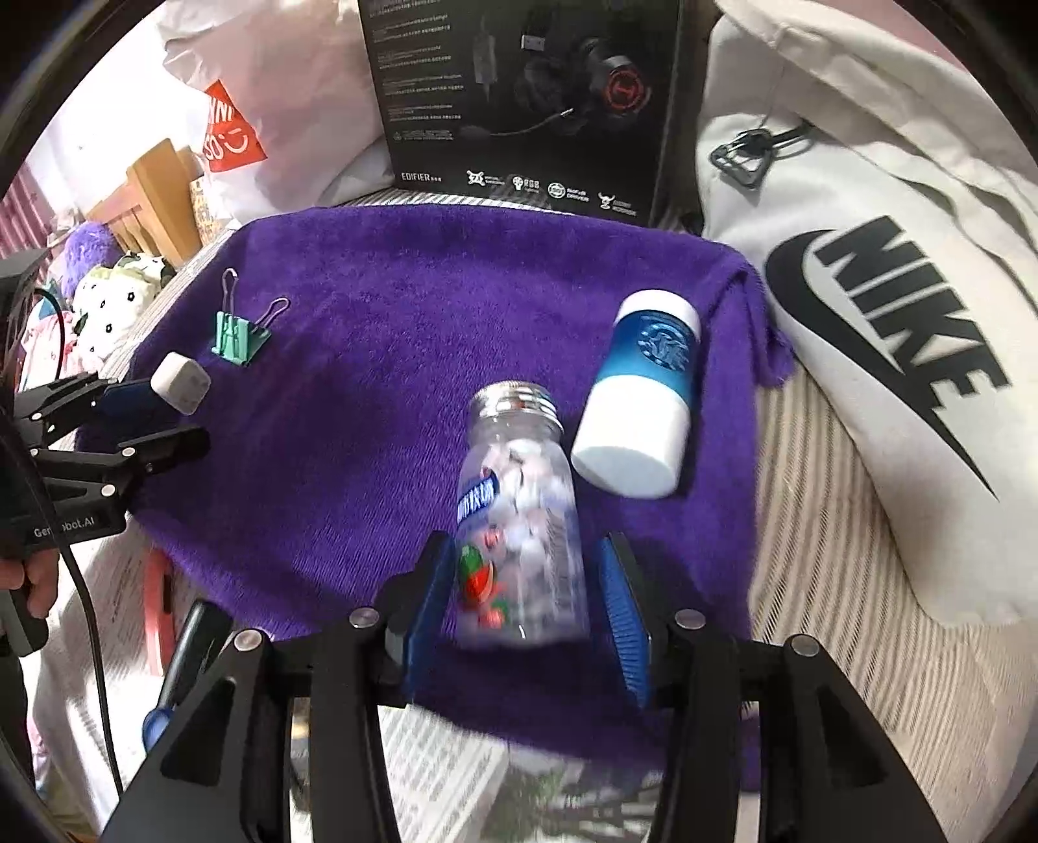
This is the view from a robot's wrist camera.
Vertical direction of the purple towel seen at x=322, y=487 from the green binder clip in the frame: down
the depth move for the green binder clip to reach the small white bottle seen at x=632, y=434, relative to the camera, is closer
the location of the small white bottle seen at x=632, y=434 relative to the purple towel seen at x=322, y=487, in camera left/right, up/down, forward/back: 11.2 cm to the right, 2.0 cm up and 3.2 cm back
